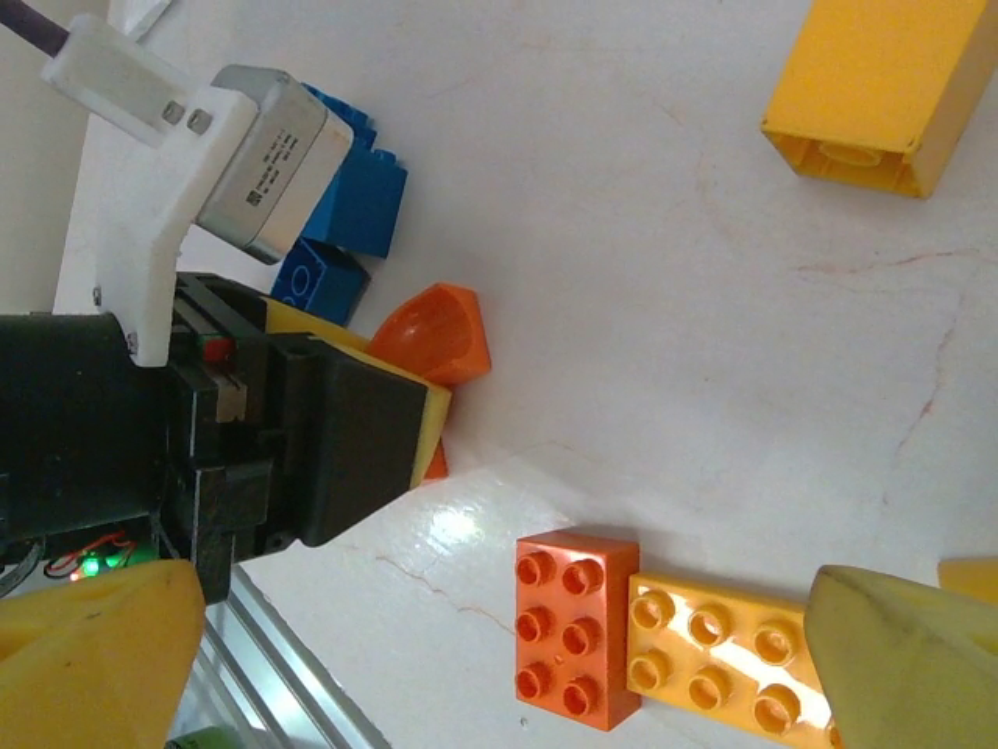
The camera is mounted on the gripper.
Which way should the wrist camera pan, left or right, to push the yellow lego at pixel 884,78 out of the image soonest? Left.
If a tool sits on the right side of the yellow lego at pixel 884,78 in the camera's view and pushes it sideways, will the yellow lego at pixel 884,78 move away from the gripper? No.
